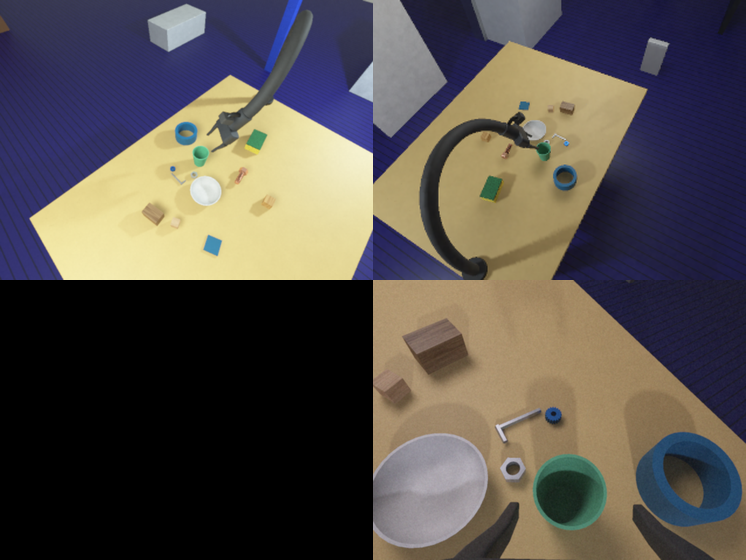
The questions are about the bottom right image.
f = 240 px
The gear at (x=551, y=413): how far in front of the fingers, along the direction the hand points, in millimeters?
approx. 194 mm

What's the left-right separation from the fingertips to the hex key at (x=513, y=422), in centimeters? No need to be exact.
7 cm to the left

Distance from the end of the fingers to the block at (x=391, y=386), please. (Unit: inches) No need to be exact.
approx. 11 in

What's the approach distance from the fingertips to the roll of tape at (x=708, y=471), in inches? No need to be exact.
approx. 6 in

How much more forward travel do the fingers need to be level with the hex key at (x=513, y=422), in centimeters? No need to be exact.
approx. 18 cm

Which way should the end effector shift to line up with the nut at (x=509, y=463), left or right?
left

